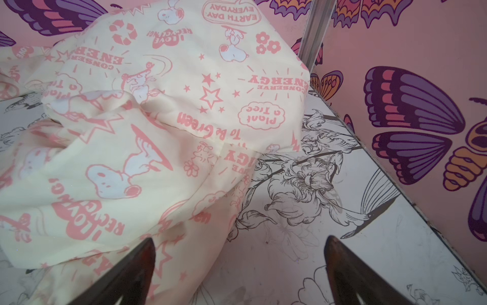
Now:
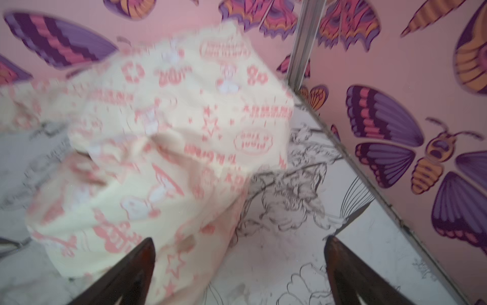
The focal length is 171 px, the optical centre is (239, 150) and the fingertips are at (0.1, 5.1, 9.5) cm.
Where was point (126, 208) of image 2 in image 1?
[94, 181]
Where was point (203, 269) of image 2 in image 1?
[194, 267]
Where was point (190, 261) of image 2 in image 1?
[177, 255]
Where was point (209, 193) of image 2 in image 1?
[206, 171]
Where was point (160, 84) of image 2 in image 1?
[153, 46]
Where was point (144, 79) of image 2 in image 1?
[136, 40]
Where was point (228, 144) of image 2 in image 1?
[232, 117]
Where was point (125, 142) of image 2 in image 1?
[100, 98]
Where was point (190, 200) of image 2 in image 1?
[180, 177]
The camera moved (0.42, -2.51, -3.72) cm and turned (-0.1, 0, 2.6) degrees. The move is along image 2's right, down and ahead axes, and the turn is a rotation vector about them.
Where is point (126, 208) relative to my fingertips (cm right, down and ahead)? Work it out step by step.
Match in image 1: (94, 181)
Lens distortion: small
Without the rotation = (94, 181) rotated by (0.1, 0, -2.6) degrees = (96, 187)
Disparity in x = 96 - 126 = -30 px
Pixels from centre = 96 - 239 = -143 px
Depth = (focal length × move right - pixels from centre × move ahead) / disparity = (171 × 0.42 - (-143) × (-3.72)) / (-30) = (71.82 - 531.96) / (-30) = -460.14 / (-30) = 15.3 cm
Right of the camera ≈ -10.1 cm
Down from the camera ≈ 4.9 cm
Offset = (right, down, depth) - fingertips = (-10.1, 4.9, 15.3) - (0.1, 5.1, 9.5) = (-10.2, -0.2, 5.8) cm
Between the fingers? no
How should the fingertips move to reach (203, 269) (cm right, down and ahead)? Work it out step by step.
Match in image 1: (194, 267)
Lens distortion: small
Without the rotation = (194, 267) rotated by (0.1, 0, -2.6) degrees = (199, 268)
Disparity in x = 199 - 203 = -4 px, too small to triangulate
Depth ≈ 17.3 cm
Right of the camera ≈ -3.6 cm
Down from the camera ≈ 11.3 cm
Offset = (right, down, depth) - fingertips = (-3.6, 11.3, 17.3) - (0.1, 5.1, 9.5) = (-3.7, 6.2, 7.8) cm
Between the fingers? no
